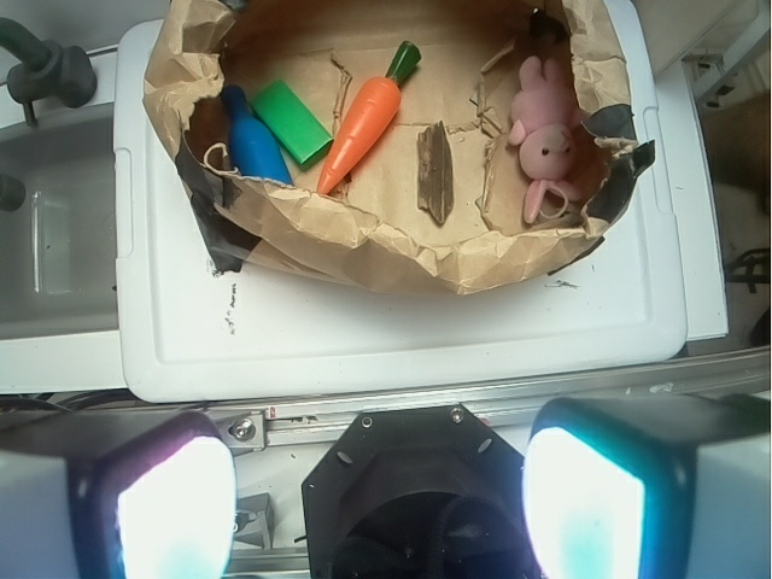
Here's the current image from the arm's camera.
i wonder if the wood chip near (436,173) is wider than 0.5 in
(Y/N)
Y
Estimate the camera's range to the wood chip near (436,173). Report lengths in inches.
11.5 in
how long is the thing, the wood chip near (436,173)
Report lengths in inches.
2.9 in
